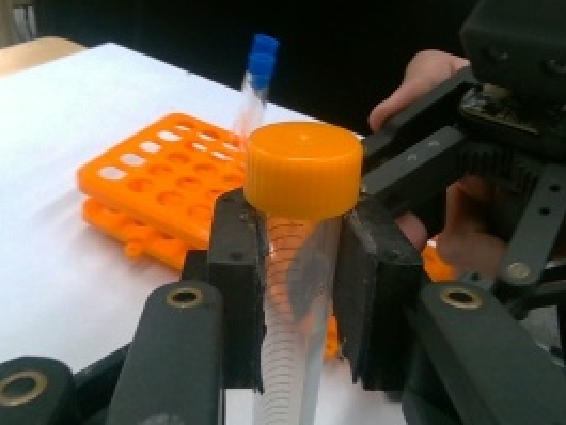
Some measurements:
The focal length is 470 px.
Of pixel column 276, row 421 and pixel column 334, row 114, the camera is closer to pixel column 276, row 421.
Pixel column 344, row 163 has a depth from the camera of 9 centimetres.
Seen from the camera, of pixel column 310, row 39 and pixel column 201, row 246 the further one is pixel column 310, row 39.
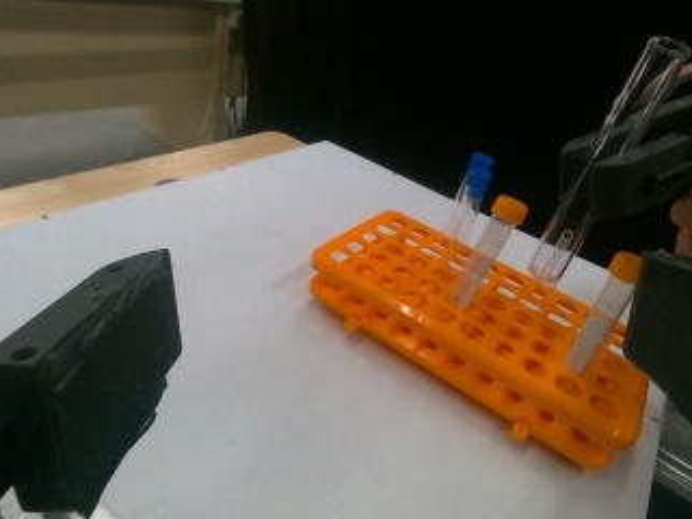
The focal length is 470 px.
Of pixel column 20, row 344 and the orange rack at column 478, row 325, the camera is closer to pixel column 20, row 344.
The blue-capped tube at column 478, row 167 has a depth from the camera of 36 centimetres.
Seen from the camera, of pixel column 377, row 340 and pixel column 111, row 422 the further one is pixel column 377, row 340.
